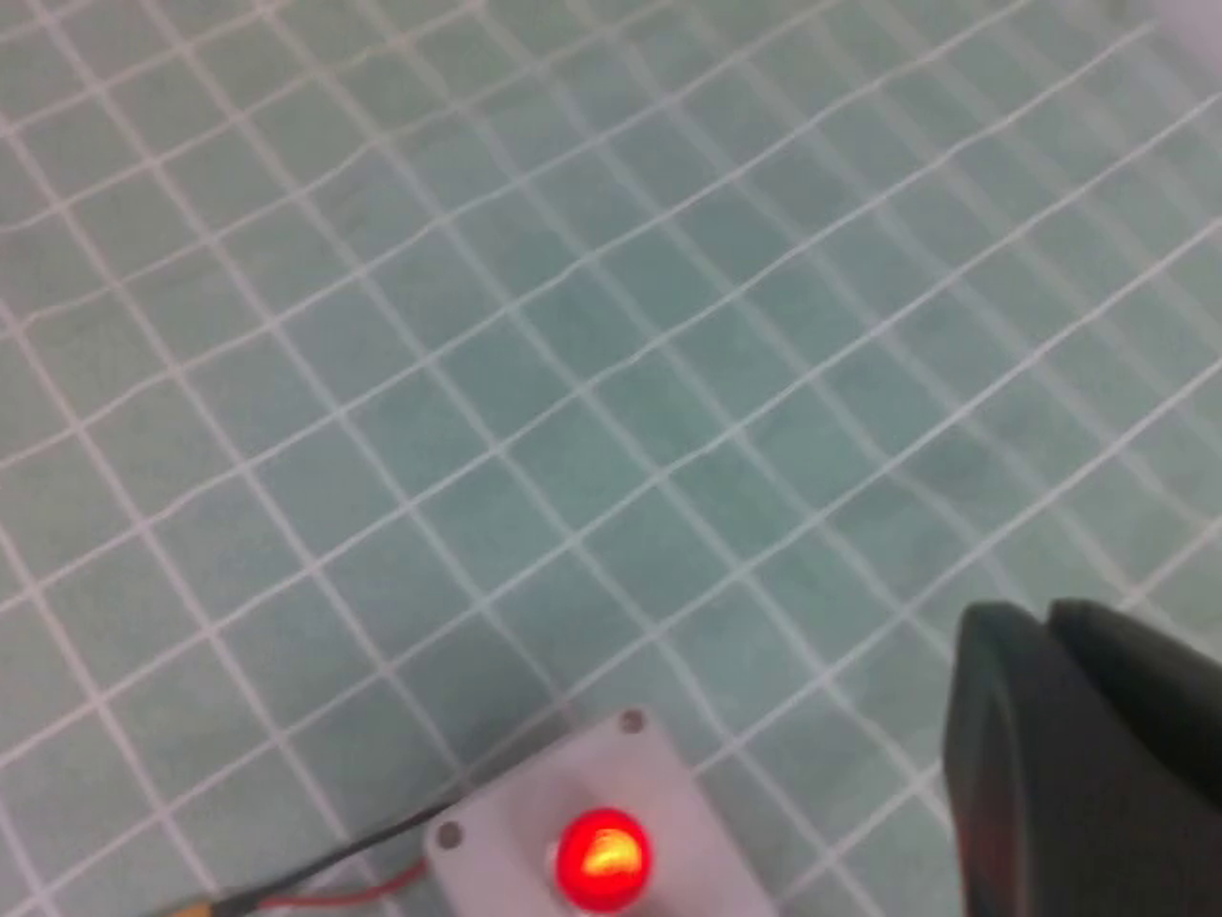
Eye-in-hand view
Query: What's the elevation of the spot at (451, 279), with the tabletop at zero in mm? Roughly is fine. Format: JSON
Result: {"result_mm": 0}
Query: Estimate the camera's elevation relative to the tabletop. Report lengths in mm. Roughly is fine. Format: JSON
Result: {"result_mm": 397}
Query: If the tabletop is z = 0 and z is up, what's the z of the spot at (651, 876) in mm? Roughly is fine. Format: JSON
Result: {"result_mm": 66}
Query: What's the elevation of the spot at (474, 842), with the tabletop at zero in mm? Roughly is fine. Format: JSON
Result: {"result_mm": 64}
